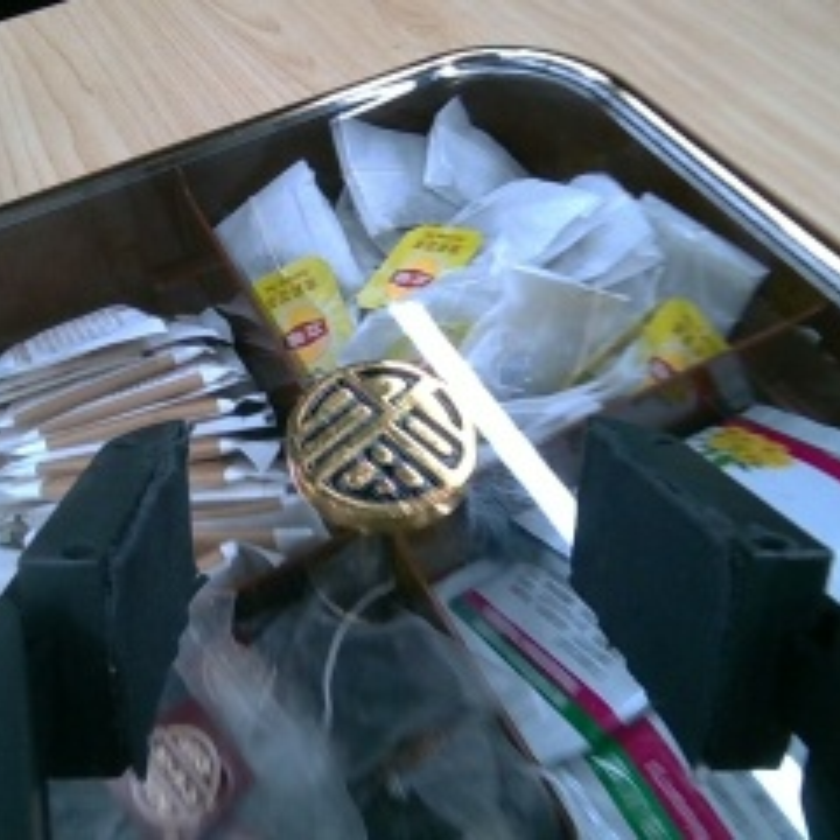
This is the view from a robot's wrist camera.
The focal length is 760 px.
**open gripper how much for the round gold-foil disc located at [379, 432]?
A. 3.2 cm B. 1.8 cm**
A

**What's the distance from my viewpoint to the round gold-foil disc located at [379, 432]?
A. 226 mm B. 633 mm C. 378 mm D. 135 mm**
D

